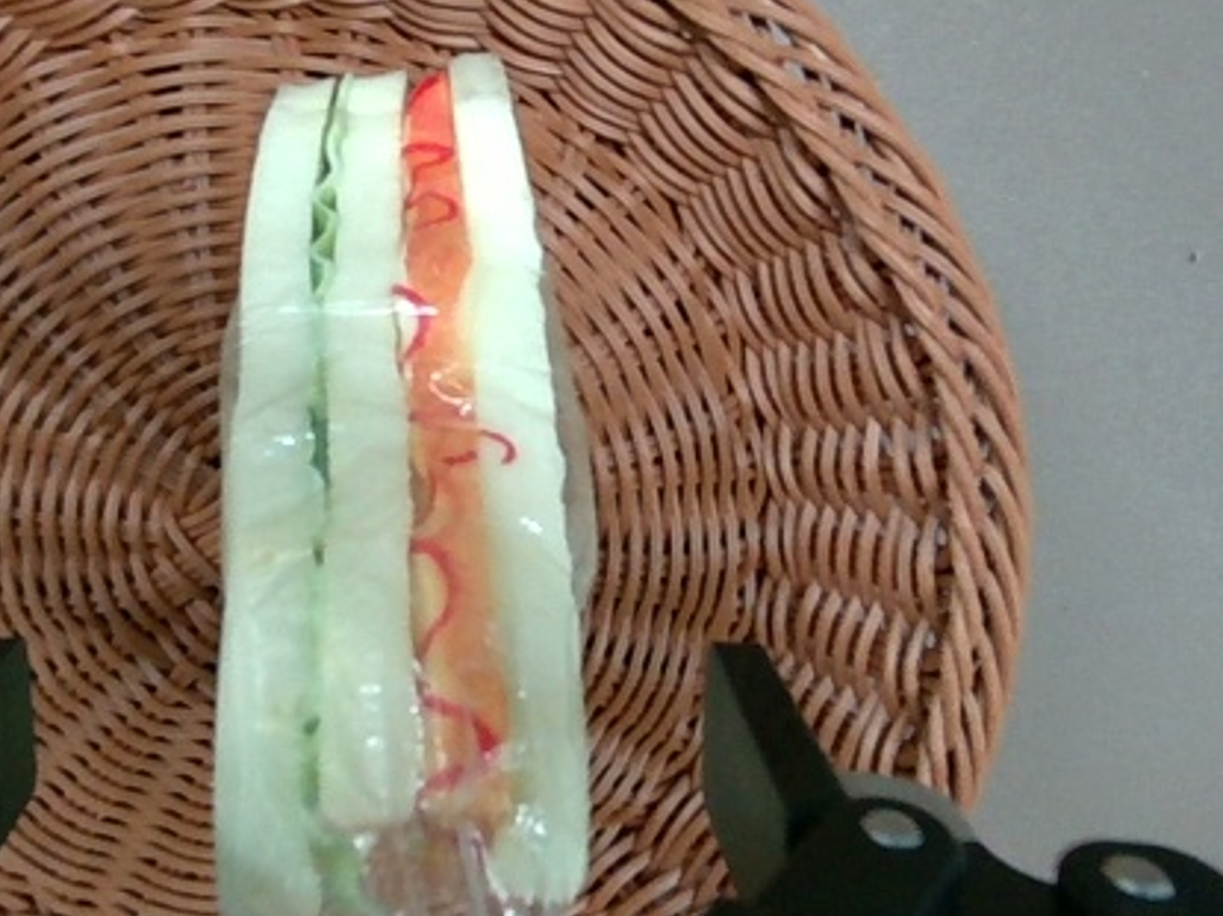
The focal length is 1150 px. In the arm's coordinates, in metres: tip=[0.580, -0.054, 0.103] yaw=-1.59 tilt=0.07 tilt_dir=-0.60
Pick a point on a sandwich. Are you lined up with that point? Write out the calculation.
Sandwich: at (399, 516)
Spot straight below the gripper: (377, 661)
Gap right in the image ≈ 0.004 m
Gap up in the image ≈ 0.021 m
Image right, in the arm's axes = (cos(yaw), sin(yaw)) = (cos(-1.59), sin(-1.59)) = (-0.019, -1.000)
Image up, in the arm's axes = (-sin(yaw), cos(yaw)) = (1.000, -0.019)
Move = gap right × image right + gap up × image up = 0.004 × (-0.019, -1.000) + 0.021 × (1.000, -0.019) = (0.021, -0.004) m
New position = tip + move = (0.580, -0.054) + (0.021, -0.004) = (0.601, -0.058) m
Distance to move = √(0.021² + (-0.004)²) = 0.021 m
Lined up (within 0.02 m)? 0.021 ≥ 0.02, so no
